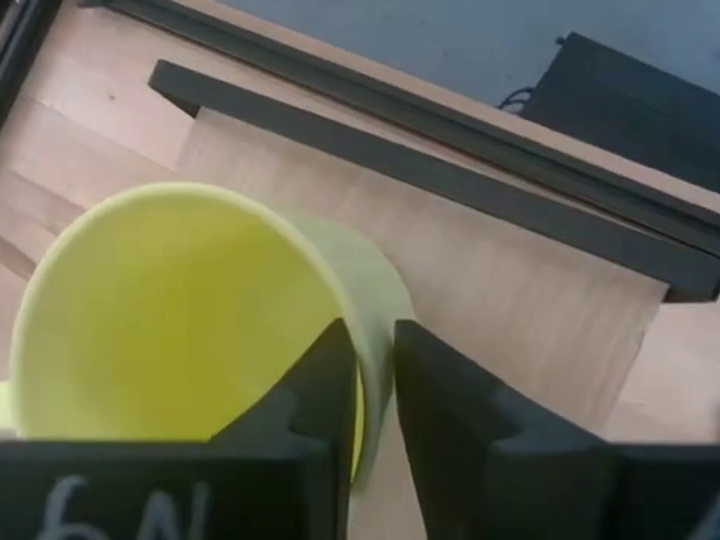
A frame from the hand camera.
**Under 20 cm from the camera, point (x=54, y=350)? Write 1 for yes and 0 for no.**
1

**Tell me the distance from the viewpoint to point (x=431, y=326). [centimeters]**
17.7 cm.

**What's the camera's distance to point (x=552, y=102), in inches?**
26.5 in.

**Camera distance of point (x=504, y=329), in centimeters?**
17.2 cm.

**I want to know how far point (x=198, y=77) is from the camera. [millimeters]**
177 mm.

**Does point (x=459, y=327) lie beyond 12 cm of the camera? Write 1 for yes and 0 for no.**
1

